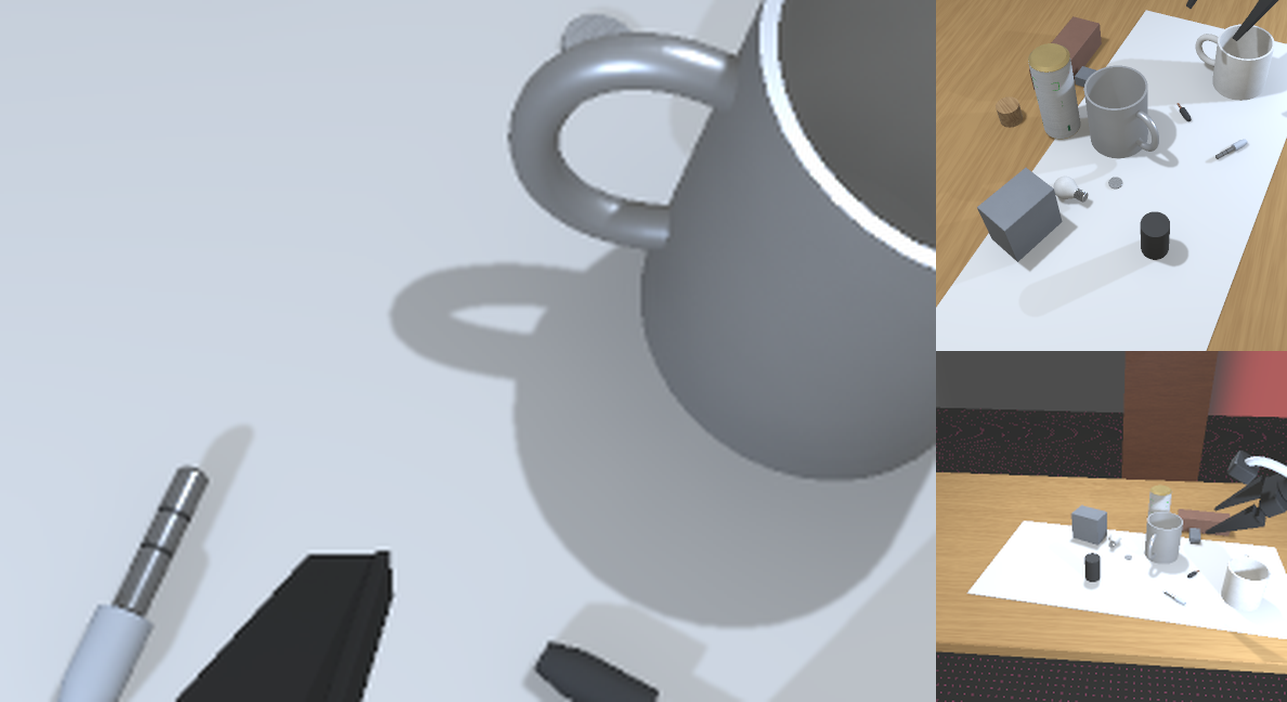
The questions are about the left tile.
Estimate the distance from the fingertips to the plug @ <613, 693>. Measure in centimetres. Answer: Around 15.0 centimetres to the plug @ <613, 693>.
